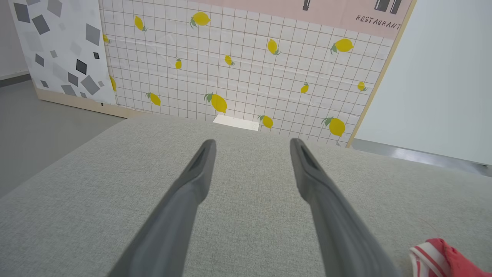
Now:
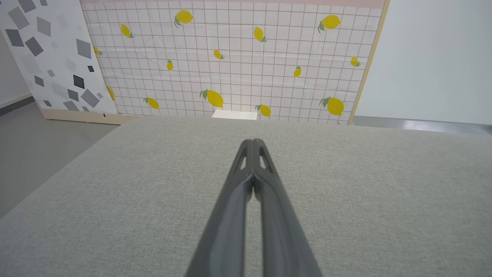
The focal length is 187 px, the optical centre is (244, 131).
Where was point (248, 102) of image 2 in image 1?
[252, 111]
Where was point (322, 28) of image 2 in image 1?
[334, 50]
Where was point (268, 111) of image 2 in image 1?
[270, 123]
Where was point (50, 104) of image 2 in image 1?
[46, 85]
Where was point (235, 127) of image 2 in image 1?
[246, 138]
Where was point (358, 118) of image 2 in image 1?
[357, 141]
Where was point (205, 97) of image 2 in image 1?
[209, 100]
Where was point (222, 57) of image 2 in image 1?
[232, 63]
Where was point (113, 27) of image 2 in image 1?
[126, 17]
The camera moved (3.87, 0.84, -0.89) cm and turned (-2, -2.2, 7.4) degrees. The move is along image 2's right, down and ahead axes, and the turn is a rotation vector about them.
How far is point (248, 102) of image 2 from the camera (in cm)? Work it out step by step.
Match in image 1: (252, 111)
Lens distortion: small
Without the rotation = (252, 111) rotated by (2, 2.2, -7.4) degrees = (256, 103)
Shift in x = 256 - 248 = 8 px, too small to triangulate
Estimated depth ~ 93.5 cm
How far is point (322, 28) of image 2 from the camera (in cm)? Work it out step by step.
Match in image 1: (334, 50)
Lens distortion: small
Without the rotation = (334, 50) rotated by (2, 2.2, -7.4) degrees = (333, 29)
Shift in x = 333 - 322 = 11 px
Pixels from centre = 333 - 244 = 89 px
Depth = (focal length * move right - pixels from centre * move ahead) / shift = (187 * 3.87 - 89 * (-0.89)) / 11 = (723.69 - (-79.21)) / 11 = 802.9 / 11 = 73.0 cm
